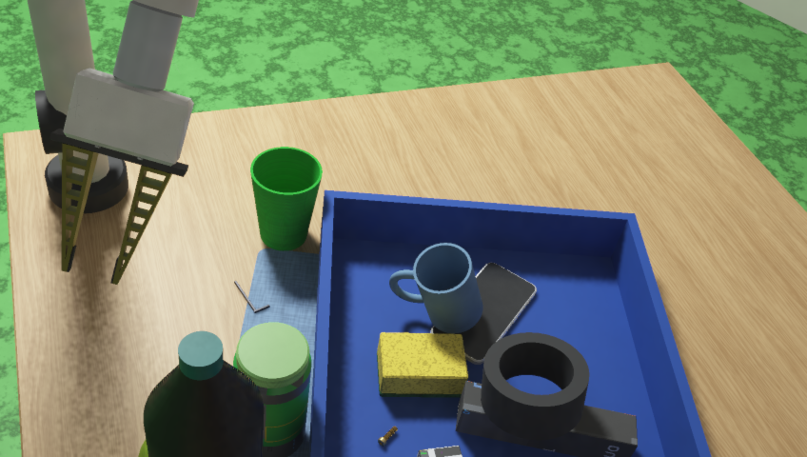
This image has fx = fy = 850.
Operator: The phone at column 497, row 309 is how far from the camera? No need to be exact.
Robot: Around 1.04 m
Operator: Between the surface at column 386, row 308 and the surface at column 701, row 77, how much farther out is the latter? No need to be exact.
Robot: Around 1.75 m
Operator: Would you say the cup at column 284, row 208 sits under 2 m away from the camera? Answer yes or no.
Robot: Yes
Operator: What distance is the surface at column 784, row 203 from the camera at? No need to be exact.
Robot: Around 1.27 m
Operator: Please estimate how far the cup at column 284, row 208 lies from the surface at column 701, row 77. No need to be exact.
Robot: Around 2.14 m
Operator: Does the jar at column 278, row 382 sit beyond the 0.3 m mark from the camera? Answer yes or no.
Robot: Yes
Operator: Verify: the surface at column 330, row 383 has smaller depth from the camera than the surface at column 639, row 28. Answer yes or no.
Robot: Yes
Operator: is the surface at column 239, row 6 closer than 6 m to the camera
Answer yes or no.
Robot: Yes
